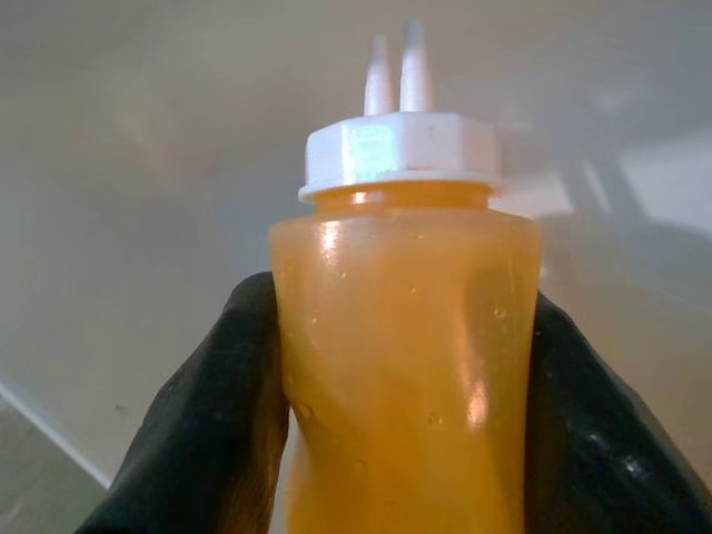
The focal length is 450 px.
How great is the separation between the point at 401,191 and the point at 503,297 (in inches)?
0.87

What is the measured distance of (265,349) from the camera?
0.069 metres

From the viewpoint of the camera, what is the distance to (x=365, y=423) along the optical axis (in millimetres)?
67

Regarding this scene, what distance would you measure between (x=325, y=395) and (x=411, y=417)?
0.014 meters

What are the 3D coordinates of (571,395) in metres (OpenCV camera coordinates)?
(0.030, 0.019, 0.062)

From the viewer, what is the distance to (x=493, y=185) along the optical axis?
0.072 metres

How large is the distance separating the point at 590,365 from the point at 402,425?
2.9 centimetres

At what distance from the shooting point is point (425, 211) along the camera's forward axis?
0.065 metres

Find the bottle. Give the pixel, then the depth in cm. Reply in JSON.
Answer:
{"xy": [408, 368], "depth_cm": 6.6}

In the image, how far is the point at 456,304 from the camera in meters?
0.064

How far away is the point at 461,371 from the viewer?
0.215 feet

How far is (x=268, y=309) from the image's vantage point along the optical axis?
2.97 inches

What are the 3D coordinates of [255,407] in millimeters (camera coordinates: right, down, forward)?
(-14, 20, 61)

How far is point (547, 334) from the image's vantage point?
2.81 inches

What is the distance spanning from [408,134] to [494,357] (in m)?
0.036
